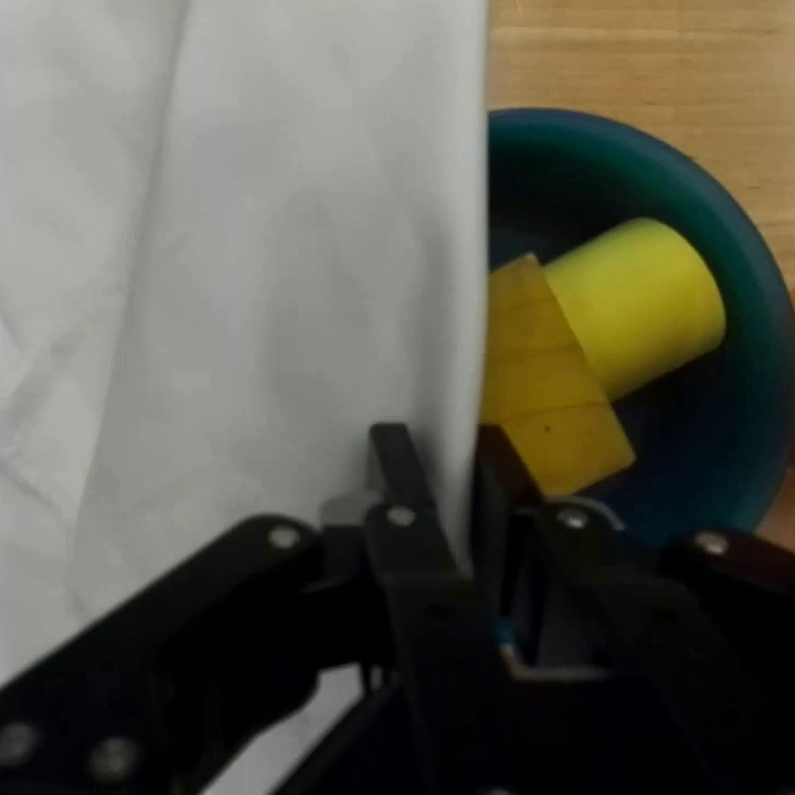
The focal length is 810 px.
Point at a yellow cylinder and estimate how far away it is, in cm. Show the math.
Position in the image: (634, 285)
Edge pixels: (605, 233), (675, 368)
Size in pixels = sqrt((675 - 605)^2 + (368 - 233)^2) = 152 px
Physical size: about 3.6 cm
Distance = focal length * physical size / size in pixels = 810 * 3.6 / 152 = 19.2 cm
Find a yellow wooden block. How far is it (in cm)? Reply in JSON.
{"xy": [546, 399], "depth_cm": 17.3}
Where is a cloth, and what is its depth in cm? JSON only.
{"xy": [40, 250], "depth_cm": 22.8}
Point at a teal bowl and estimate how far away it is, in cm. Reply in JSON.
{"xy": [585, 175], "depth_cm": 20.7}
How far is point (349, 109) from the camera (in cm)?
17.3
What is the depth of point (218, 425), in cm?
19.1
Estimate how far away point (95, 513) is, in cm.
22.0
